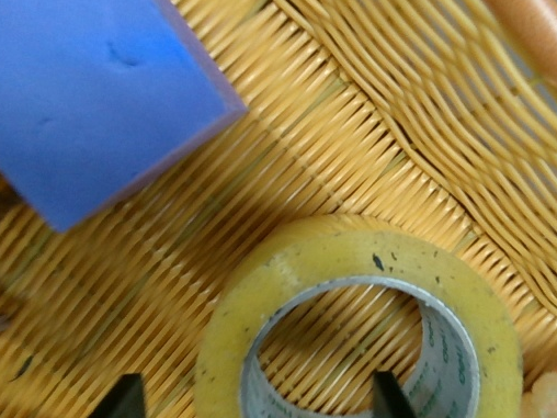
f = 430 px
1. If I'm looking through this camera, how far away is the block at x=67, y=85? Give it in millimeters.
113 millimeters
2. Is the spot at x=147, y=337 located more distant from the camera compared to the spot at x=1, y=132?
yes
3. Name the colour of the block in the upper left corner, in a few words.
Blue
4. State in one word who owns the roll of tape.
Unknown
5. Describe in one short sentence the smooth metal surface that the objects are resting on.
The surface isn't smooth metal; it's a woven, wicker-like material.
